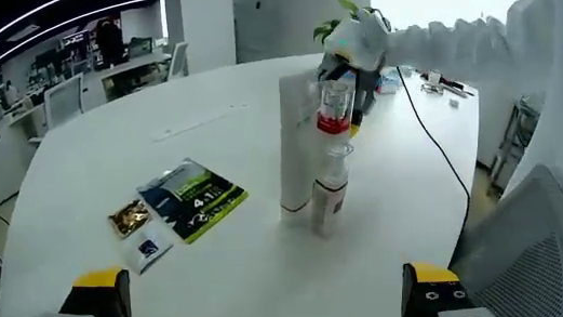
Query: Edge to edge, how wide is the bottle at pixel [330, 186] in meters?
Result: 0.035
Query: What distance separates the green packet from the camera in meters?
Result: 0.335
Query: From this vantage point, how far off is the bottle at pixel [330, 186] in meters?
Result: 0.221
